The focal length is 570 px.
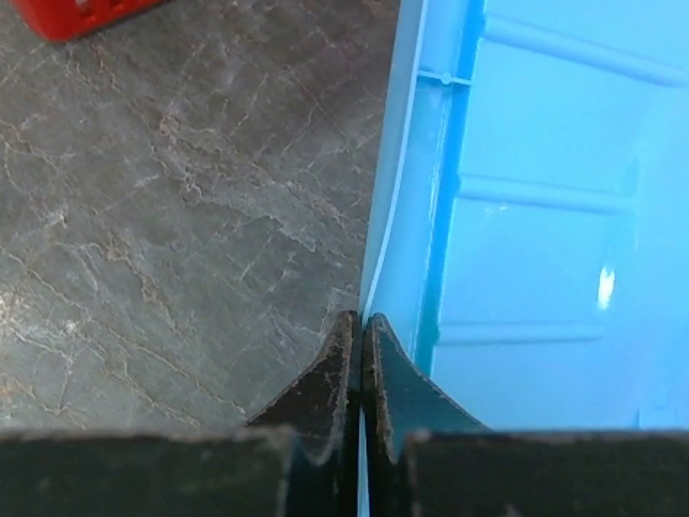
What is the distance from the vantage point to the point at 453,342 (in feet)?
0.525

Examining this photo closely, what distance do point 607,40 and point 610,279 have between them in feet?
0.242

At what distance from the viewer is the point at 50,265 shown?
0.825 ft

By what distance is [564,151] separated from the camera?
0.541ft

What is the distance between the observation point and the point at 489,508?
3.1 cm

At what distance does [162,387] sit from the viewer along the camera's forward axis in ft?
0.832

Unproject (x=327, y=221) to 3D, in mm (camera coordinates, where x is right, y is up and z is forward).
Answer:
(-8, 19, 296)

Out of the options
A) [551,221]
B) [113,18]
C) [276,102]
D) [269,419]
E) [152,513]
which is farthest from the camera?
[276,102]

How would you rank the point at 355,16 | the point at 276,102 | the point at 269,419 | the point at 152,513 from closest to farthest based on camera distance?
the point at 152,513
the point at 269,419
the point at 276,102
the point at 355,16

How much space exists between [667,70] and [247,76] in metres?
0.201

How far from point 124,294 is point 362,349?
0.563 feet

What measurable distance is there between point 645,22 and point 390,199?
0.104m

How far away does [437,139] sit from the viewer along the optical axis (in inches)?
5.77

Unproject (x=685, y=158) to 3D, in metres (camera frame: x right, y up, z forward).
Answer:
(0.114, 0.034, 0.186)

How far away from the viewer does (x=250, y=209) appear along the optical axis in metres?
0.285

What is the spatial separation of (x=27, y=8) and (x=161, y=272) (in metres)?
0.123

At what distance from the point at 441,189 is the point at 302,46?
19.8 cm

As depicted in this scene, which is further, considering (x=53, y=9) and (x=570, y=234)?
(x=53, y=9)

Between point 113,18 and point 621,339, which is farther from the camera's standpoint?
point 113,18

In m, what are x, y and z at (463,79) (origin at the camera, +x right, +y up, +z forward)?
(0.031, 0.046, 0.147)

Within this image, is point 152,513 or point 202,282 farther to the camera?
point 202,282

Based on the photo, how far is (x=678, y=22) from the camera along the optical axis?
0.574 ft

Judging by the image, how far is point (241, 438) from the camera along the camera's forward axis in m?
0.034
